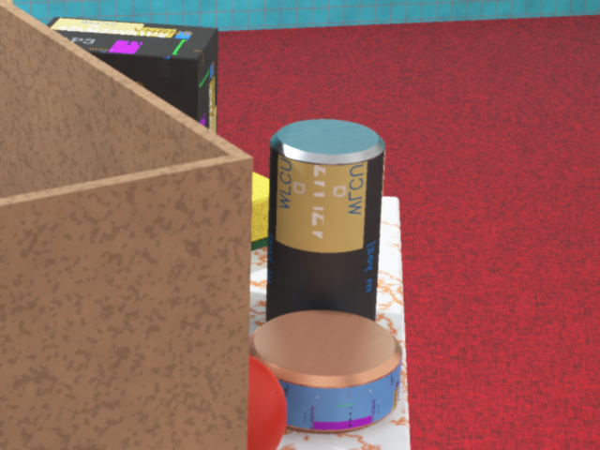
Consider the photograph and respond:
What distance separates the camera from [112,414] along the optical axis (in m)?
0.612

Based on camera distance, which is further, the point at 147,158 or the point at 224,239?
the point at 147,158

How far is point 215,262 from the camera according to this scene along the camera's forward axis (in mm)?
612

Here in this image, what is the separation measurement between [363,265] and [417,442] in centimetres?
119.8

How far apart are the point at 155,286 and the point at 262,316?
37.0 centimetres

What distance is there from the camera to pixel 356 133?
91.5 cm

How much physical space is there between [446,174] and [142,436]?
2.363 metres

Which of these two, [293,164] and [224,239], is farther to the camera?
[293,164]

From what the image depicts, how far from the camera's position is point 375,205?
0.908m

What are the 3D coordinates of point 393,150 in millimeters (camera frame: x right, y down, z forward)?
(180, -144, 3064)

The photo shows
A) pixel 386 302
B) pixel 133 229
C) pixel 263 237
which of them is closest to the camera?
pixel 133 229

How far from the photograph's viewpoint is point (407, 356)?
2.295m

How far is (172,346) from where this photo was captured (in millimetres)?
615

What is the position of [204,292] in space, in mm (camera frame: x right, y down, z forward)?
(-37, 26, 614)

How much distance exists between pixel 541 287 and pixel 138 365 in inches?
77.34

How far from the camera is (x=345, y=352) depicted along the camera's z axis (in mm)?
855

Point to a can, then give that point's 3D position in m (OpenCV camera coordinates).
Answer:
(324, 218), at (0.014, -0.003, 0.894)

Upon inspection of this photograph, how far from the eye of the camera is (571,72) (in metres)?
3.549
